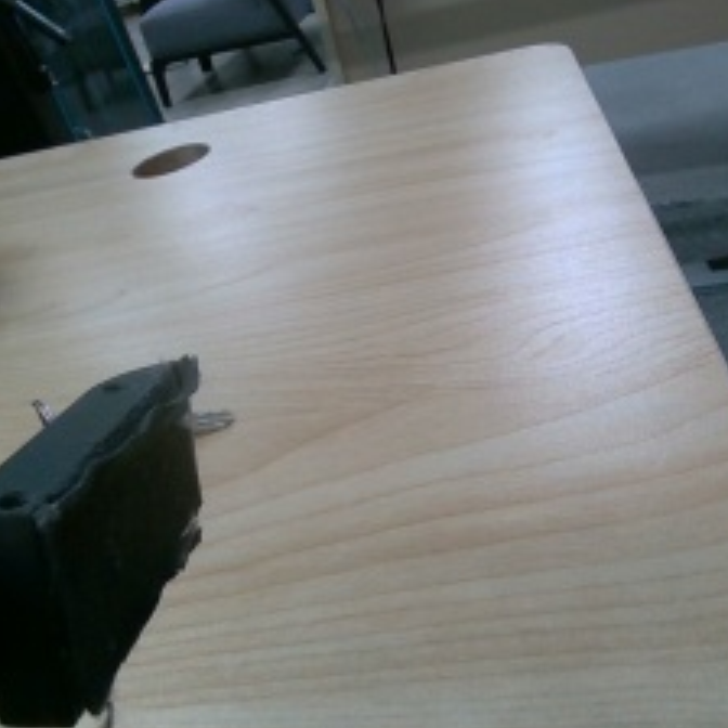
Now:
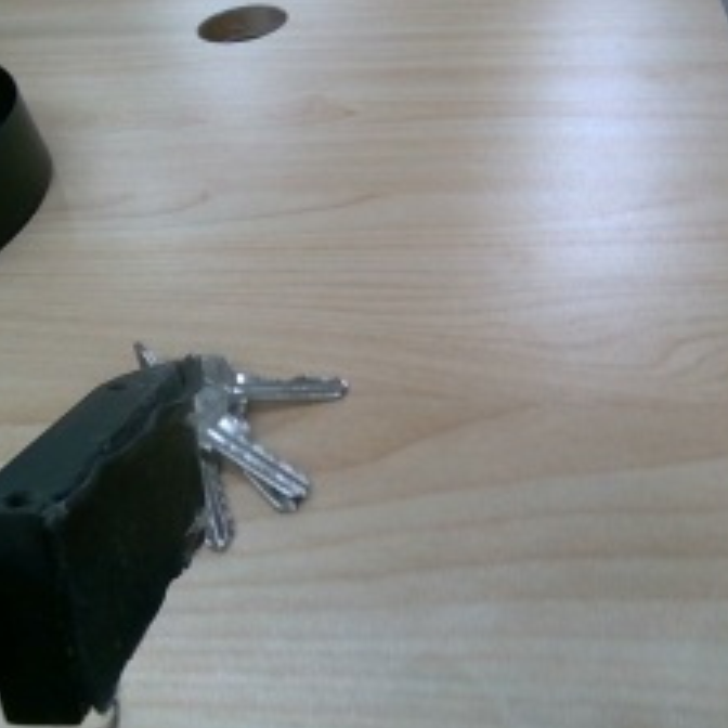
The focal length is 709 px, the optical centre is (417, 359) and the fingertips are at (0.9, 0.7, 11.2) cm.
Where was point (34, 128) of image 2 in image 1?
out of view
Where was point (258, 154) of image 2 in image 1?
[176, 253]
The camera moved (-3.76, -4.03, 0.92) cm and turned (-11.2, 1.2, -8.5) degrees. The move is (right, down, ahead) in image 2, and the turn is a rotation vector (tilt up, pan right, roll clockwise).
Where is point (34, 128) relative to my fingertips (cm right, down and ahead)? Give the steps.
Same point in image 1: out of view, so can't triangulate
Depth ≈ 28.2 cm
Right of the camera ≈ -15.4 cm
Down from the camera ≈ -9.3 cm
From the fingertips = (right, down, depth) - fingertips = (-15.4, -9.3, 28.2) - (0.9, 0.7, 11.2) = (-16.3, -10.0, 17.0) cm
Would the fingertips close on that exact spot? no
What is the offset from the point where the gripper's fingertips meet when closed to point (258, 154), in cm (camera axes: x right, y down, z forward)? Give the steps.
Same point in image 1: (176, 253)
Lens distortion: small
Without the rotation = (176, 253) rotated by (11.2, -1.2, 8.5) degrees = (176, 65)
Shift in y = 65 - 154 = -89 px
Pixels from centre = 65 - 359 = -294 px
Depth = (focal length · move down - pixels from centre · move ahead) / shift = (709 · (-4.03) - (-294) · 0.92) / (-89) = (-2857.27 - (-270.48)) / (-89) = -2586.79 / (-89) = 29.1 cm
Right of the camera = (x - centre x) · depth / focal length = (258 - 417) · 29.1 / 709 = -6.5 cm
Down from the camera = (y - centre y) · depth / focal length = (154 - 359) · 29.1 / 709 = -8.4 cm
From the fingertips = (right, down, depth) - fingertips = (-6.5, -8.4, 29.1) - (0.9, 0.7, 11.2) = (-7.4, -9.1, 17.9) cm
Would the fingertips close on that exact spot? no
